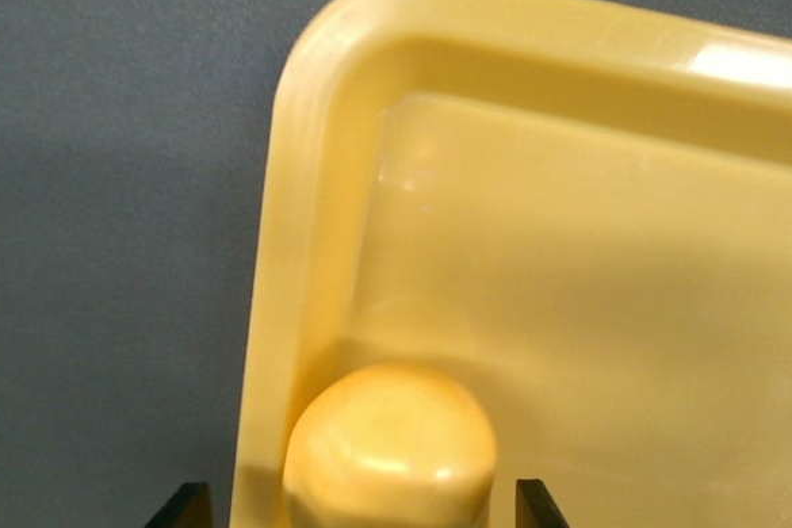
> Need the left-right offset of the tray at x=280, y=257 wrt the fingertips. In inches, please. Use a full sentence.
I need to move sideways to line up with the tray, and the move is 0.8 inches to the left.
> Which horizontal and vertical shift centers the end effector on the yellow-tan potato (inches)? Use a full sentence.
To point right at the yellow-tan potato, I need to shift 0.3 inches to the right and 0.6 inches up.
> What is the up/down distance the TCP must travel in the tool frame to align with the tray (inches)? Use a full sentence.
On the wrist cam picture, the tray is away from where the fingers aim, vertically, by 3.1 inches up.
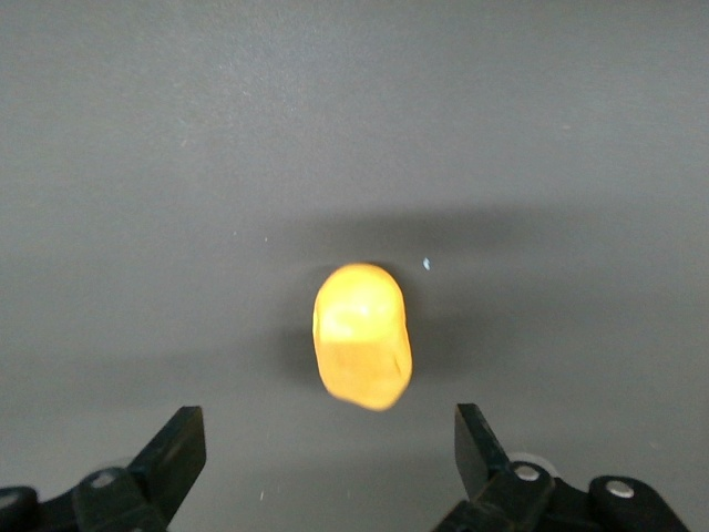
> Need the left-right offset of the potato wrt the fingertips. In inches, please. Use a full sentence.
I need to move sideways to line up with the potato, and the move is 0.5 inches to the right.
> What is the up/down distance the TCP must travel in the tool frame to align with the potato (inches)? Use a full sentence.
On the wrist cam picture, the potato is away from where the fingers aim, vertically, by 0.6 inches up.
